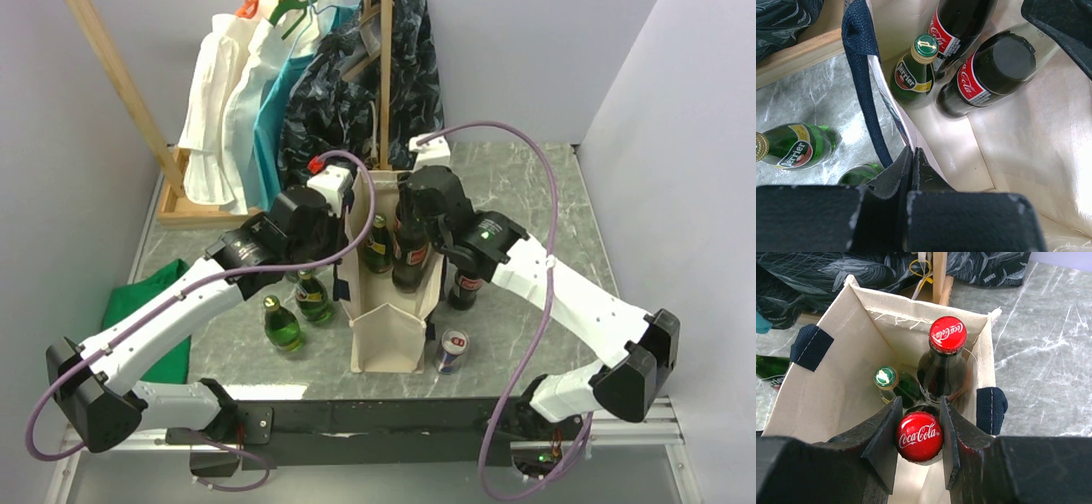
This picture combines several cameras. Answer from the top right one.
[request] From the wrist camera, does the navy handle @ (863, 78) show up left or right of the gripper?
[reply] Left.
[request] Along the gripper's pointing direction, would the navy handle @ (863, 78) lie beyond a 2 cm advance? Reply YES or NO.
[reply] YES.
